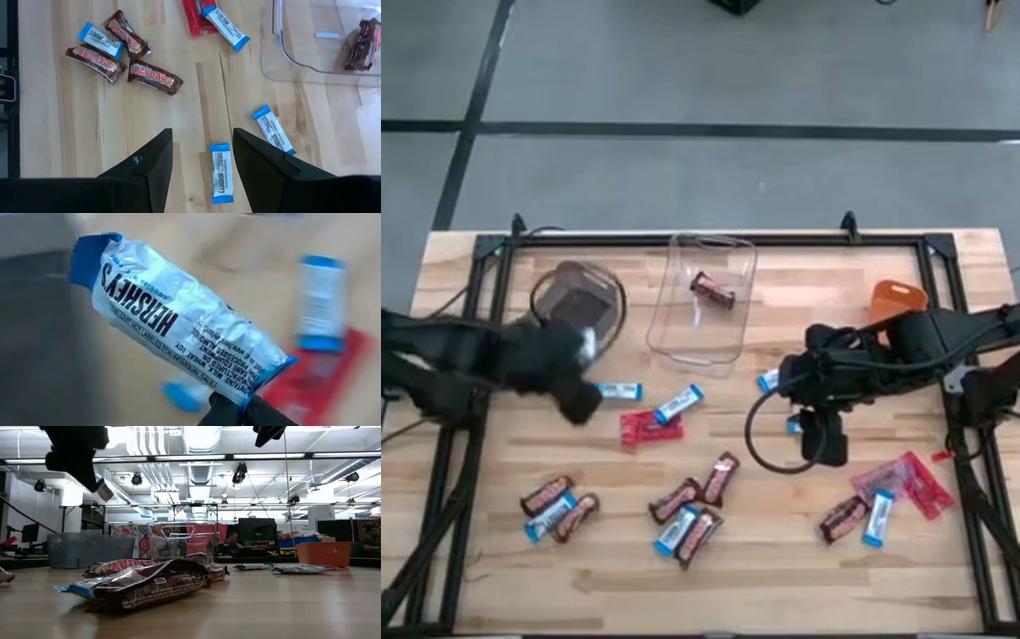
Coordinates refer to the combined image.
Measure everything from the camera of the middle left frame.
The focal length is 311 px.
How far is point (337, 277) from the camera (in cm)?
29.9
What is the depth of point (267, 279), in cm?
29.7
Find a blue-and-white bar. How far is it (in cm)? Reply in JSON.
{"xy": [175, 322], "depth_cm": 9.6}
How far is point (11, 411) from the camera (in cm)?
26.3
